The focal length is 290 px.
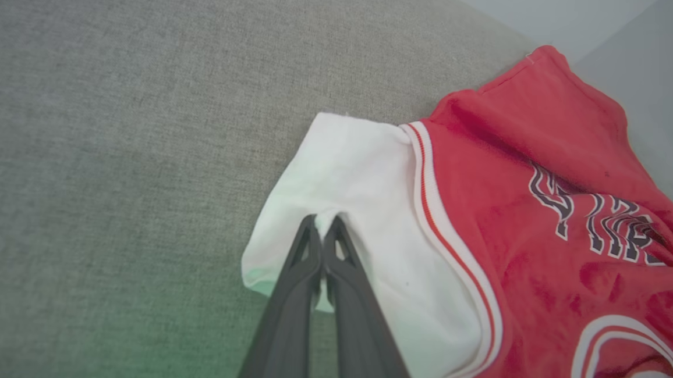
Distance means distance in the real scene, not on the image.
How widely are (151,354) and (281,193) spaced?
0.070 m

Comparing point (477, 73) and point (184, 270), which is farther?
point (477, 73)

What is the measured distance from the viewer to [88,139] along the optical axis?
10.3 centimetres

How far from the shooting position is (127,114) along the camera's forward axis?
11.1 cm

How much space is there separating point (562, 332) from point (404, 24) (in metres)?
0.216

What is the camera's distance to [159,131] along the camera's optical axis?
113 millimetres

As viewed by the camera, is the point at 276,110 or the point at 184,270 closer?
the point at 184,270

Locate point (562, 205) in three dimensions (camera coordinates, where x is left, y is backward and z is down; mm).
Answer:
(-140, -180, 10)

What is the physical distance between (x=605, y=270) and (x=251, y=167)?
21.7cm

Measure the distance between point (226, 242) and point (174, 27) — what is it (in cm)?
11.5

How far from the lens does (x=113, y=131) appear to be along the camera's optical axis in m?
0.107

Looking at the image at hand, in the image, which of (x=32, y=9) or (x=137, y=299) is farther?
(x=32, y=9)

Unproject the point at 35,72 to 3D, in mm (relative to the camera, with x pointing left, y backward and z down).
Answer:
(125, -106, -48)

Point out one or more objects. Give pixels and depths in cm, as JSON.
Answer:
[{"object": "white sleeve", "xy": [350, 178], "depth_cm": 12.4}]

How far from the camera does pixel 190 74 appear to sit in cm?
12.9

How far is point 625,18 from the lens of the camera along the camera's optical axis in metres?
0.527

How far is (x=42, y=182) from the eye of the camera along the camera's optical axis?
0.093m

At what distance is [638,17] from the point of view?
1.706ft
